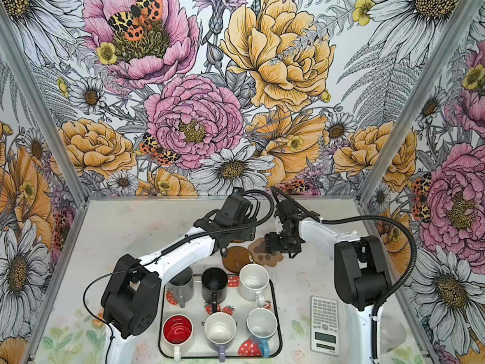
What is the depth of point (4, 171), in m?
0.816
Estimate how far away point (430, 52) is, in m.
0.863
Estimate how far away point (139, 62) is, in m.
0.887
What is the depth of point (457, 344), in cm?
80.7
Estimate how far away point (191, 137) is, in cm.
107.7
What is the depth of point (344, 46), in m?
0.853
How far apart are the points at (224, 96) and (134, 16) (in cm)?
33.4
